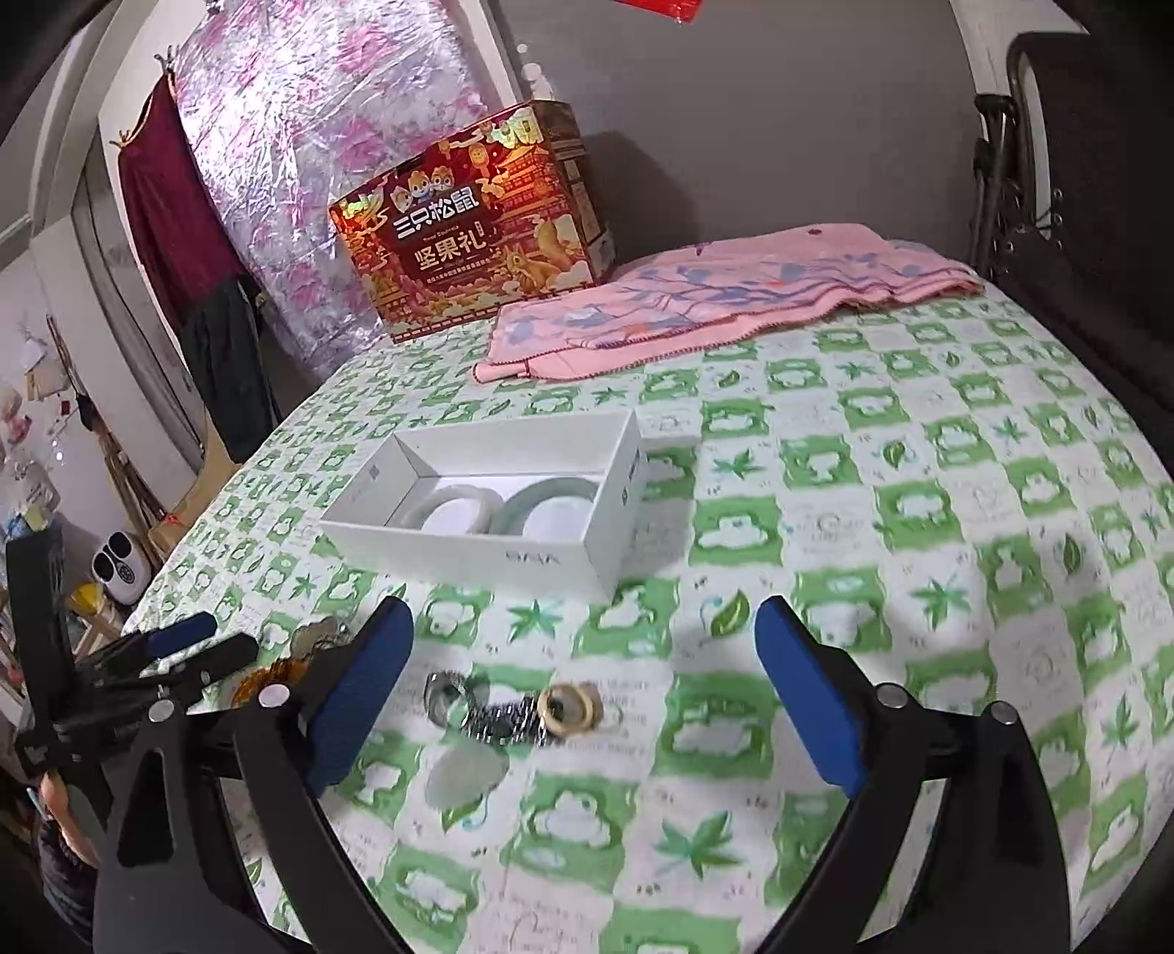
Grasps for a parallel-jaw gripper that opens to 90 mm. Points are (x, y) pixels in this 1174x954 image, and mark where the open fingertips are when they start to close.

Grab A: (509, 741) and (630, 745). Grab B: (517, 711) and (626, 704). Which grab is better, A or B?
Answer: B

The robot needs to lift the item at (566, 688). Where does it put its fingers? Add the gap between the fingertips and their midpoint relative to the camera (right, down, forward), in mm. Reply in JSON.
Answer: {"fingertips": [[503, 712], [641, 706]], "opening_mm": 58, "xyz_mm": [-6, 91, 162]}

